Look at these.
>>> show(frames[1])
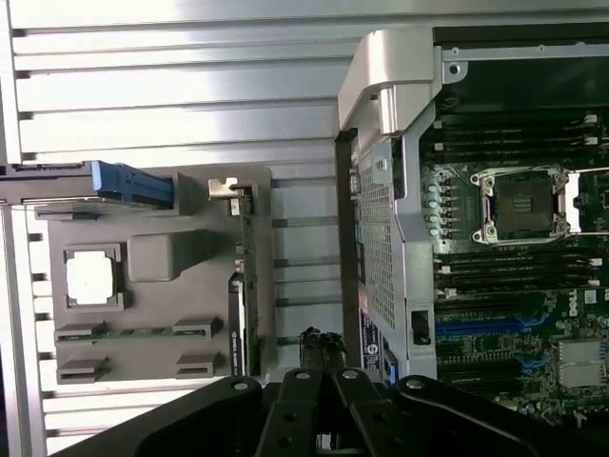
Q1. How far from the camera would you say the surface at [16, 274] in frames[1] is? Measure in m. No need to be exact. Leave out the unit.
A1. 0.37

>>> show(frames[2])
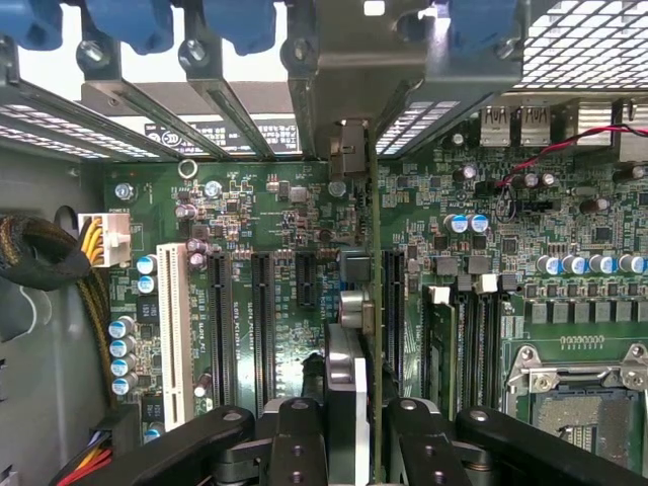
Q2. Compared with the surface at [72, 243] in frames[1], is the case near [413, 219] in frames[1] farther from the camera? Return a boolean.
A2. false

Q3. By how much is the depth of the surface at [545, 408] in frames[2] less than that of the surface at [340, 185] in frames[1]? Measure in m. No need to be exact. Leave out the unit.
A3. 0.16

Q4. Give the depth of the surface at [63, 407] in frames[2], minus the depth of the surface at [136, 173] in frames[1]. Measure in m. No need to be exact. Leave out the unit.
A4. -0.09

